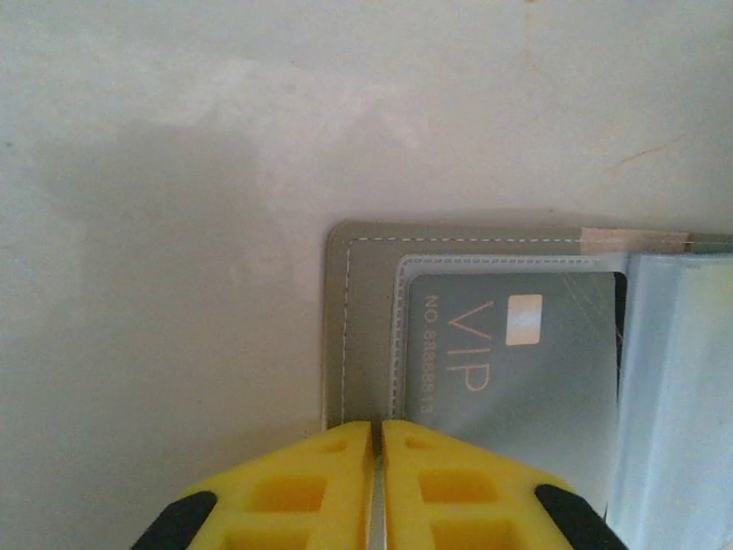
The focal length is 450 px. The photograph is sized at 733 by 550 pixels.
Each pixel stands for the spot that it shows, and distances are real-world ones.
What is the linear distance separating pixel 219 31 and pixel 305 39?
1.4 centimetres

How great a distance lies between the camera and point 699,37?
0.376ft

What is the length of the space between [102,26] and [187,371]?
55 millimetres

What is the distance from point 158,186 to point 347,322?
4.1 cm

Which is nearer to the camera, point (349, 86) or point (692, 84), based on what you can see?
point (349, 86)

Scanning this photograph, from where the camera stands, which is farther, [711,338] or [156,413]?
[711,338]

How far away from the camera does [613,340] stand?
0.360 feet

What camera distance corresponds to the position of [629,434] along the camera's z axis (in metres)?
0.115

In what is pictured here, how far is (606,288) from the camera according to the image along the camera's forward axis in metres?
0.107

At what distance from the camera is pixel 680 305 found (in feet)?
0.360

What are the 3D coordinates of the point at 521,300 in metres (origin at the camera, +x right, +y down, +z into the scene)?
(0.034, 0.006, 0.098)

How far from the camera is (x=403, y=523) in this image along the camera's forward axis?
0.055 m

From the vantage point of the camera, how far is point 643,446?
0.114 meters

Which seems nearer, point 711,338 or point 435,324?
point 435,324

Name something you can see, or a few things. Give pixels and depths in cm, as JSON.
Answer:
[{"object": "credit card", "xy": [515, 356], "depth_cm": 9.9}, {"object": "pale-blue sleeve", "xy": [676, 391], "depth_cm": 11.5}]

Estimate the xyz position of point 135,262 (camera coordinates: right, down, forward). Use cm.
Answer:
(-3.7, -0.2, 7.2)

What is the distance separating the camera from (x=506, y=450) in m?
0.103

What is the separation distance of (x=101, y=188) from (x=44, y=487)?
0.049 metres
